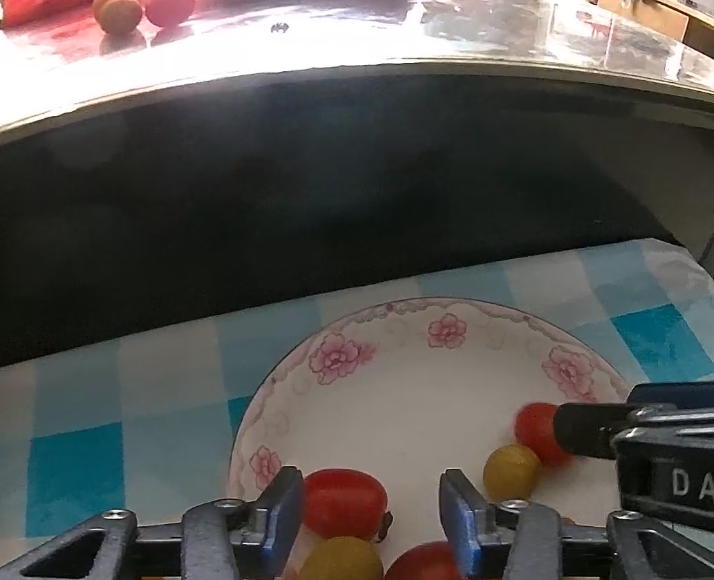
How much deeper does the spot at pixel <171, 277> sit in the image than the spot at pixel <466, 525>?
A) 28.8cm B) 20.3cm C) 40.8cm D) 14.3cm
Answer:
D) 14.3cm
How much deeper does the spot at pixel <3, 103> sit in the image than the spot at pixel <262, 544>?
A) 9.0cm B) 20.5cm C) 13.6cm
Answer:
A) 9.0cm
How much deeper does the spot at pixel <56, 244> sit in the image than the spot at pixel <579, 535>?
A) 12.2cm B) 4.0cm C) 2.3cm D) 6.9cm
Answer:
A) 12.2cm
